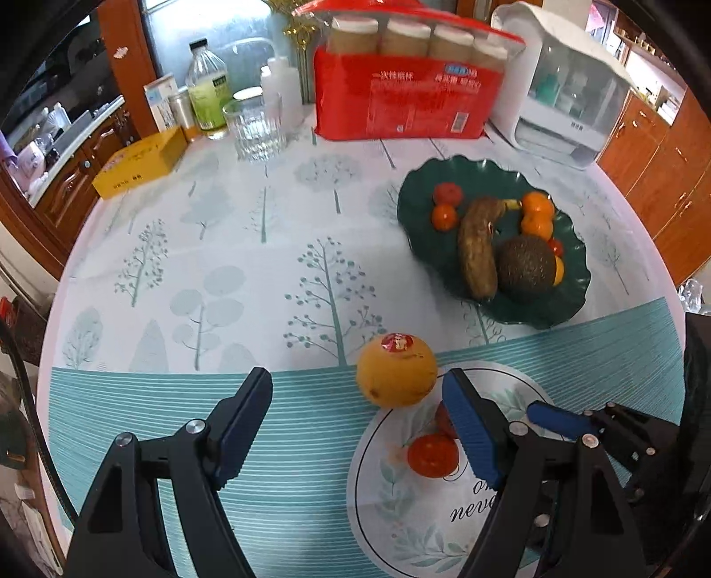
What depth would a depth sensor at the camera report for the yellow box @ (138, 162)?
A. 21.0 in B. 11.9 in
Answer:
B
Work out whether the bottle @ (207, 89) or the big orange @ (396, 376) is the more distant one.
A. the bottle B. the big orange
Answer:
A
Find the distance between the spot at pixel (243, 137) and the camera.
A. 12.2 in B. 3.7 in C. 6.7 in D. 2.0 in
Answer:
A
Is the avocado @ (527, 269) at less than 10 in from the camera?
A. Yes B. No
Answer:
A
